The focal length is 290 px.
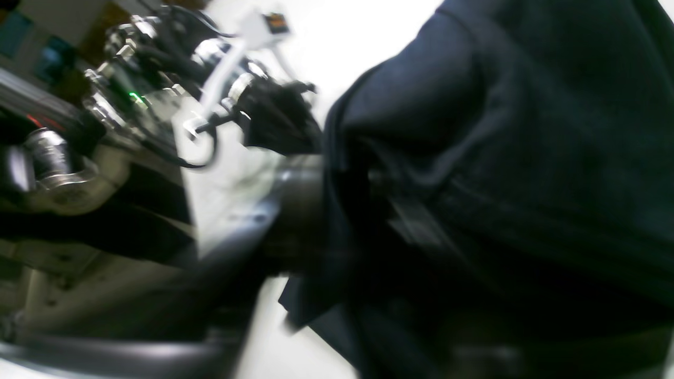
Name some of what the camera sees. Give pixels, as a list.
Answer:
- cloth (501,174)

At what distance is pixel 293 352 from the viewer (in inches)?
10.27
